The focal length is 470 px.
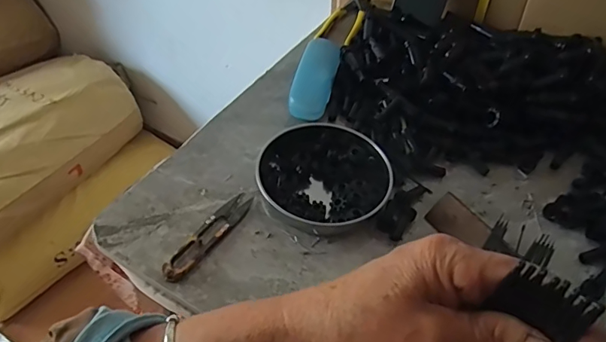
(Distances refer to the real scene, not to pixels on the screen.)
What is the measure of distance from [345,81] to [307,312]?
0.448m

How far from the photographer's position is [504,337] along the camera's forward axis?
8.30 inches

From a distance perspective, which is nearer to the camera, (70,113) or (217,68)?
(70,113)

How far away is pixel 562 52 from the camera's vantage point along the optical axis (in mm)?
653

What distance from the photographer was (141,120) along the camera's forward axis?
1411 mm

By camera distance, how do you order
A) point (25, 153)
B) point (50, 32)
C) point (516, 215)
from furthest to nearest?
point (50, 32), point (25, 153), point (516, 215)

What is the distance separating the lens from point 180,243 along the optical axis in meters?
0.447

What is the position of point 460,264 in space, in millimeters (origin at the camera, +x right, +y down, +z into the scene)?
(71, 42, 214)

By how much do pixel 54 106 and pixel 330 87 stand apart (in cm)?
90.7

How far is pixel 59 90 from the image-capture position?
1.244 metres

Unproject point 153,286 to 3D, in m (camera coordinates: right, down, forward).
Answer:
(-0.137, 0.105, 0.433)

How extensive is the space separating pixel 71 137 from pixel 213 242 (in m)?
0.914

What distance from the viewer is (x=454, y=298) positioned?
8.49 inches

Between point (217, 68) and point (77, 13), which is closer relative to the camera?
point (77, 13)

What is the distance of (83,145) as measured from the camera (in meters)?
1.216

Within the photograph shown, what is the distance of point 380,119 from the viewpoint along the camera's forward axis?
1.890ft

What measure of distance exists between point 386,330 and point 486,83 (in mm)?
475

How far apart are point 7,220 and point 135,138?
17.65 inches

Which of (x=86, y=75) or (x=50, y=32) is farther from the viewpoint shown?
(x=50, y=32)

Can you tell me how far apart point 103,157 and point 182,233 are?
954mm

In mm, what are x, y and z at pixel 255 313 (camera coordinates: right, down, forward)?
(-23, 70, 232)

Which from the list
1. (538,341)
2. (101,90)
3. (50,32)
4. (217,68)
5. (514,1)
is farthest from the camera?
(217,68)

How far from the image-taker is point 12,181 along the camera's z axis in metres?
1.097
